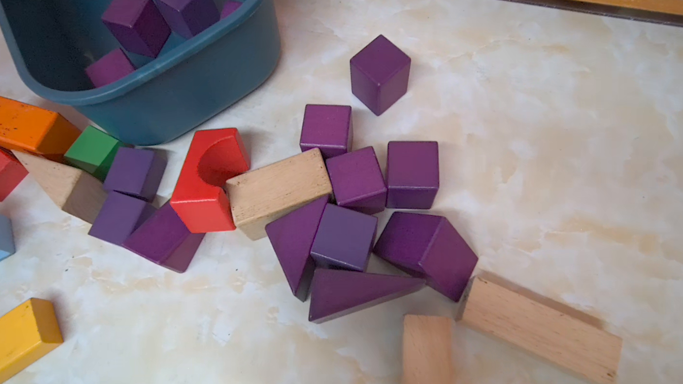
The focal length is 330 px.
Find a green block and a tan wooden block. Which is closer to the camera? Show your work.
Green block: at (91, 154), depth ≈ 22.9 cm
Tan wooden block: at (272, 190), depth ≈ 19.1 cm
Depths: 19.1 < 22.9
Answer: tan wooden block
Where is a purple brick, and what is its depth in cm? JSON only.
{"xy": [382, 62], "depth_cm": 21.3}
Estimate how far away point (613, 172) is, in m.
0.206
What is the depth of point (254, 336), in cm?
19.5
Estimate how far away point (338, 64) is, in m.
0.252
